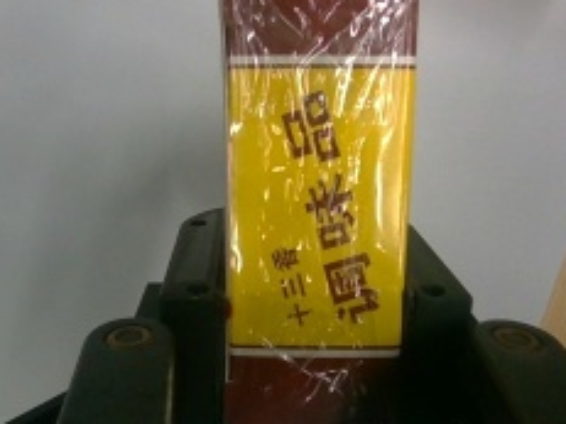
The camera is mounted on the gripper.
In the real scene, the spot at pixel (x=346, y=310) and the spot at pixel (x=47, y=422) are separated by 4.5 cm, point to point.
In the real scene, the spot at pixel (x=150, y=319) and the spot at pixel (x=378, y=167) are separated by 4.0 cm, point to point.
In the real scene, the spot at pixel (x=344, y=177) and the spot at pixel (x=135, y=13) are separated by 17.1 cm, point to point.
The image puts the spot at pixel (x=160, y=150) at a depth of 22.1 cm.
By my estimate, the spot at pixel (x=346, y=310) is 8.1 cm from the camera.
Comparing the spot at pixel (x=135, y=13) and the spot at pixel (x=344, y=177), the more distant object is the spot at pixel (x=135, y=13).
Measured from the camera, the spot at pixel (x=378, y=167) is 8.0 cm away.
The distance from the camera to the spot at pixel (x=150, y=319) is 7.6 cm.
